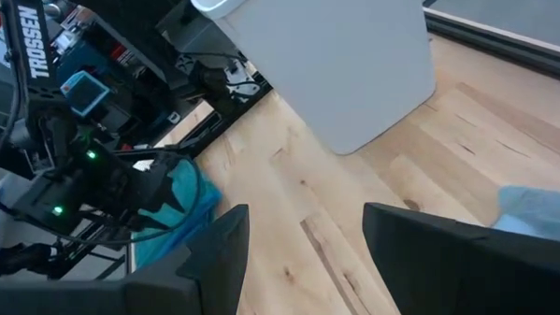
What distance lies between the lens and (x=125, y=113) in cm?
256.0

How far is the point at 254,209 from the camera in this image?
518 mm

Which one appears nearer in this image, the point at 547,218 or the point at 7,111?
the point at 547,218

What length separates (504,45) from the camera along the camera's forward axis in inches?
16.11

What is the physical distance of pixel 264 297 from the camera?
0.42 metres

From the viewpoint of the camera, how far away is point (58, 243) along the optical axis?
2.564 ft

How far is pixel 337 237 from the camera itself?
16.00 inches

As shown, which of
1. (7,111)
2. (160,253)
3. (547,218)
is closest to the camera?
(547,218)

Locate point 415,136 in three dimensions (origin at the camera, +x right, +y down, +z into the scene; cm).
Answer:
(18.9, -2.9, 42.3)

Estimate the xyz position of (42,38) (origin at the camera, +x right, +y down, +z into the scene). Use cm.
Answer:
(-32.1, -16.1, 40.3)

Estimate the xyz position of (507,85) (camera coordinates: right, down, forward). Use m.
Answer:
(0.292, -0.093, 0.391)

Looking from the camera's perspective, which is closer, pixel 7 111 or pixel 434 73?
pixel 434 73

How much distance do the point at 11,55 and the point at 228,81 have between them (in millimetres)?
431

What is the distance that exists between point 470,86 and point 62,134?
55.2cm

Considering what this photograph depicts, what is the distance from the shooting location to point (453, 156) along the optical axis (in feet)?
1.24

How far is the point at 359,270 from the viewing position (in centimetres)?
36.8

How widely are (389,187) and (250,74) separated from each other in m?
0.50

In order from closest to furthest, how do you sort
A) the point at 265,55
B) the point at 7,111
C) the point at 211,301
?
the point at 211,301
the point at 265,55
the point at 7,111

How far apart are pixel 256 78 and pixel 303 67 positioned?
376mm

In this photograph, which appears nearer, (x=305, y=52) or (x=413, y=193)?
(x=305, y=52)

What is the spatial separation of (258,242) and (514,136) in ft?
1.21

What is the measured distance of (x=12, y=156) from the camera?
21.97 inches

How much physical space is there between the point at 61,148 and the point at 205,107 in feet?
1.45
